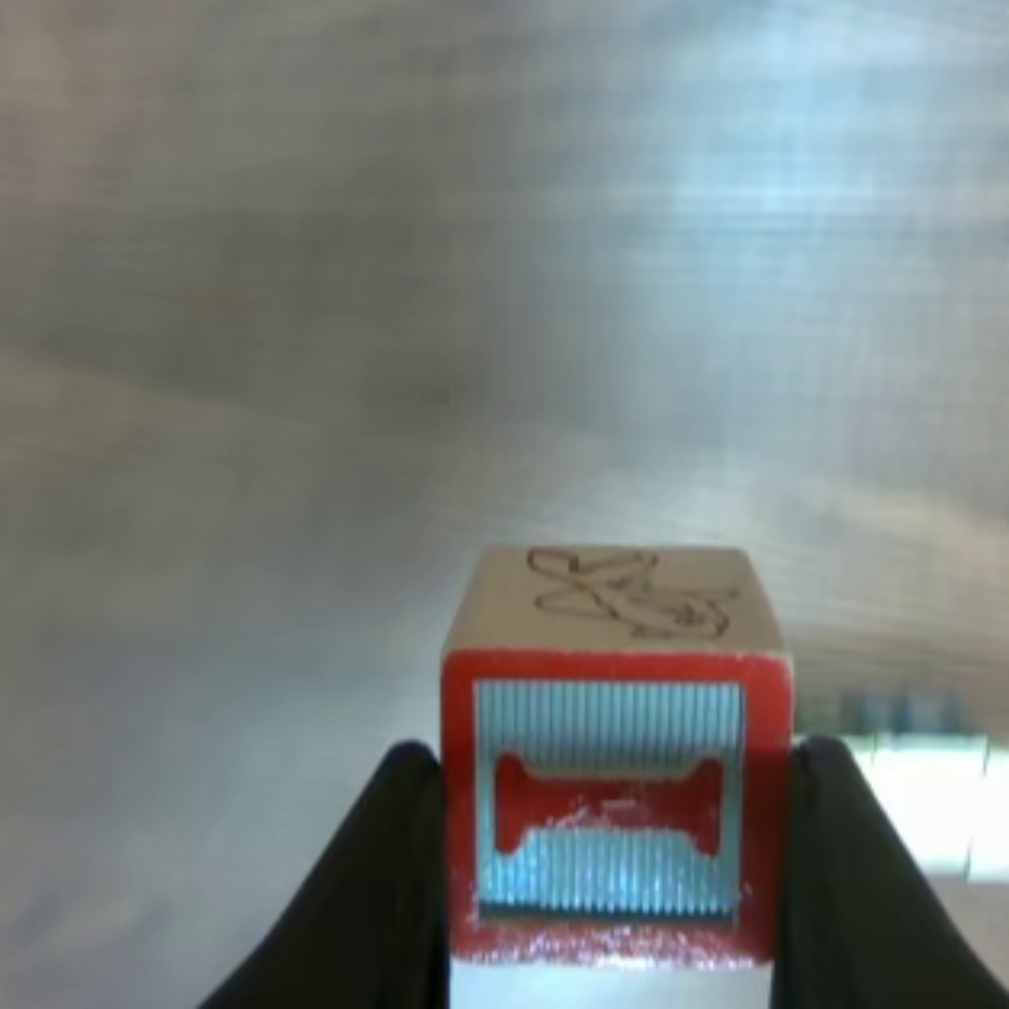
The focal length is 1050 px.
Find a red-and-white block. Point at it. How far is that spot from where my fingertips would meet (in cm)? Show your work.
Where the fingertips would meet: at (587, 802), depth ≈ 9.5 cm
Red-and-white block: at (618, 673), depth ≈ 9.0 cm
Forward = object depth − fingertip depth = 9.0 − 9.5 = -0.5 cm
Right of the fingertips ≈ 0.3 cm
Down from the fingertips ≈ -1.3 cm
Total distance = √(forward² + right² + down²) = √((-0.5)² + 0.3² + (-1.3)²) = 1.4 cm
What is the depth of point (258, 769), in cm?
30.2
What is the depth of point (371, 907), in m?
0.067
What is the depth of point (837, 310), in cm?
27.6
